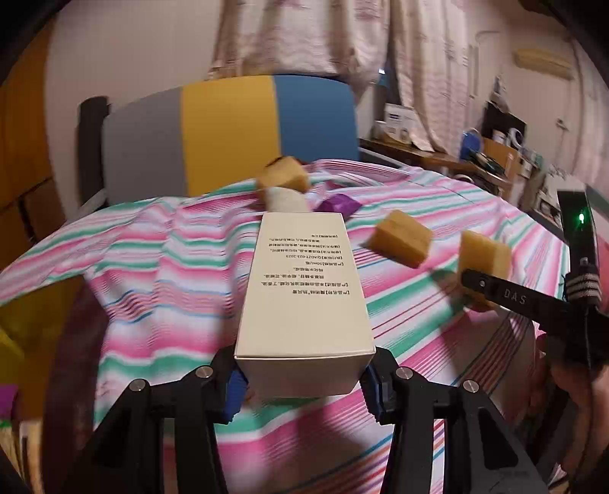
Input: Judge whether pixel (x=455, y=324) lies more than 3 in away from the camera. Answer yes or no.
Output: Yes
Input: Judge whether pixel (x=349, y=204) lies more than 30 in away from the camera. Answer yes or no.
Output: No
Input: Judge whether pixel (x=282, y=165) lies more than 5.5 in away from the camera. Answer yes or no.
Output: Yes
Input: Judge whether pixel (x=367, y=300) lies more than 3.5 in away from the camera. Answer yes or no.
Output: Yes
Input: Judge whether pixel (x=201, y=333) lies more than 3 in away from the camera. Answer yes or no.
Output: Yes
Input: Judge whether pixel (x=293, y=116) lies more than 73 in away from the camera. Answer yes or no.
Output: No
